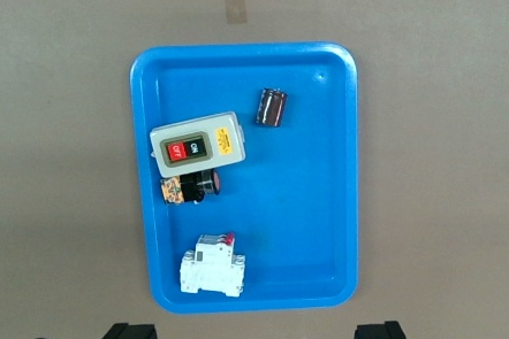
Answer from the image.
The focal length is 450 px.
Edge to edge, how wide is the blue tray located at x=287, y=201?
=> ~263 millimetres
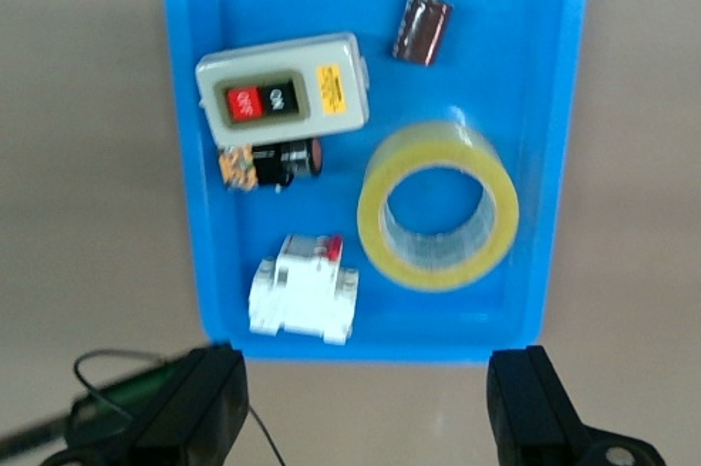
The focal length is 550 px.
Edge to edge, how wide is the tape located at x=450, y=259?
=> ~109 millimetres
